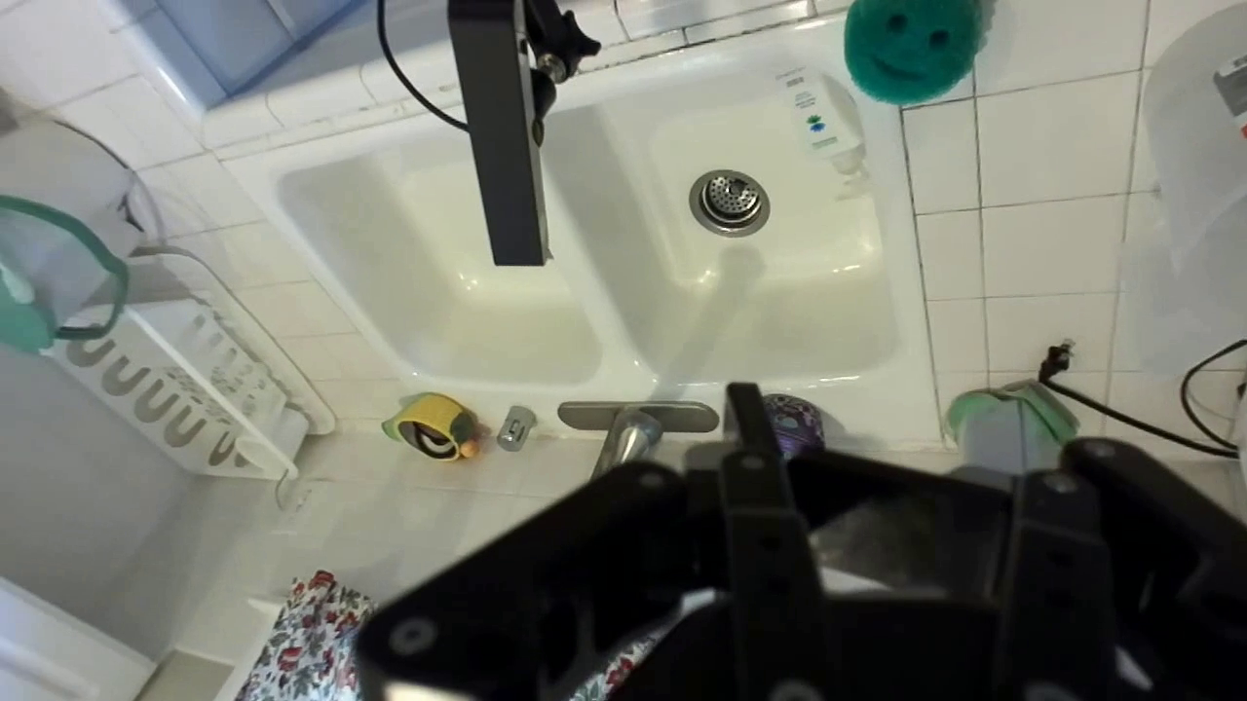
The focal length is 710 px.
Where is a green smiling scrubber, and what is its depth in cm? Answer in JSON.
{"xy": [910, 43], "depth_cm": 53.3}
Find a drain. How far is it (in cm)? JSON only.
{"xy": [732, 202], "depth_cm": 100.4}
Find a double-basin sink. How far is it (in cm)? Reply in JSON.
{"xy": [827, 322], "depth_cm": 96.1}
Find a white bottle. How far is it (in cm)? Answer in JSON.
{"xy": [823, 117], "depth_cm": 79.8}
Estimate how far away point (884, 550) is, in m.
0.10
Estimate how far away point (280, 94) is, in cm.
82.9
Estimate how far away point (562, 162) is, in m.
0.86
